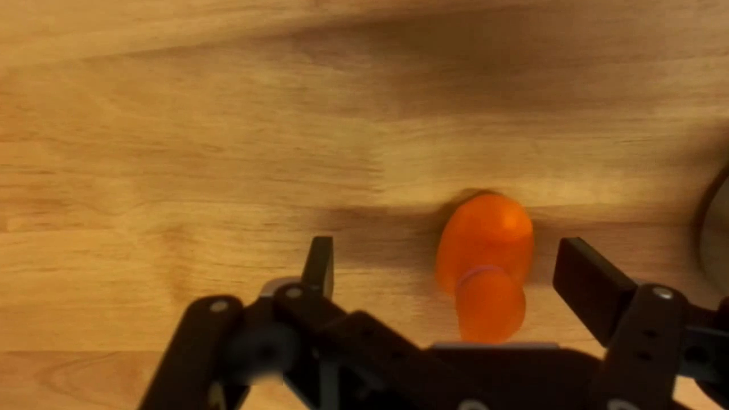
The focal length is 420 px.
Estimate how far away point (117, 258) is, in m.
0.212
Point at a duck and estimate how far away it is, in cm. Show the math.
Pixel: (484, 255)
Endpoints: (436, 261), (528, 273)
Span in pixels = sqrt((528 - 436)**2 + (273 - 261)**2) = 93 px
True span ~ 3.5 cm
Distance = focal length * true span / span in pixels = 420 * 3.5 / 93 = 15.8 cm
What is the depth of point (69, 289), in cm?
22.5
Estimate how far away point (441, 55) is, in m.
0.155
